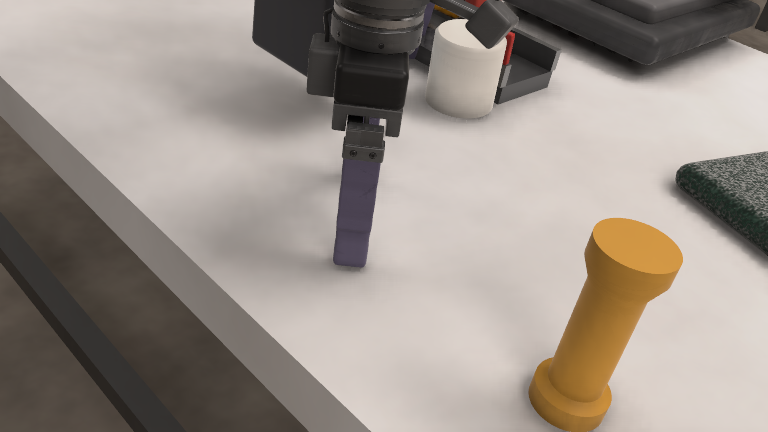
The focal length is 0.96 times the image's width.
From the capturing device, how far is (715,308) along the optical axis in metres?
0.59

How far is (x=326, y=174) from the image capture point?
0.66 m

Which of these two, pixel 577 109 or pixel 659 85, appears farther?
pixel 659 85

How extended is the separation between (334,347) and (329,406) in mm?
41

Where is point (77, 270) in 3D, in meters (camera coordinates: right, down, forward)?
(-0.688, 0.122, 1.656)

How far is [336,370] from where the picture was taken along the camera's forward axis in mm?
470

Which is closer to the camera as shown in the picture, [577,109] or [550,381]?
[550,381]

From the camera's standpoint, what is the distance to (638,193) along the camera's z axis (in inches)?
28.40

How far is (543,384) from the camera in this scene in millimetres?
465

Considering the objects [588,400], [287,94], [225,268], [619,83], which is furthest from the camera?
[619,83]

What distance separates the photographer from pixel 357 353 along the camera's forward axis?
48.5cm

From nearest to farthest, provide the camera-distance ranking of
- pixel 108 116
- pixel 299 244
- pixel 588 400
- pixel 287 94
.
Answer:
pixel 588 400, pixel 299 244, pixel 108 116, pixel 287 94

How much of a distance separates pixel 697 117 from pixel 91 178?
693 mm

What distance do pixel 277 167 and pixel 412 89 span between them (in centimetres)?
24.0

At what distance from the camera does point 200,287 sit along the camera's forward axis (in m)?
0.54

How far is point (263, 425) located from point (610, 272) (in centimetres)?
112.3

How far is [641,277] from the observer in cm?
38.9

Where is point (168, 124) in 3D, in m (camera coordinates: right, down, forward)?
(-0.199, -0.084, 0.681)

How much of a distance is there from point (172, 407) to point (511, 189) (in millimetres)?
961

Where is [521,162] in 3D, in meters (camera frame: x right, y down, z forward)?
(0.137, -0.053, 0.733)

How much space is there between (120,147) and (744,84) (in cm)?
83.1

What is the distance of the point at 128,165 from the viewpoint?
0.62 metres

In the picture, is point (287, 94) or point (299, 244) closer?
point (299, 244)
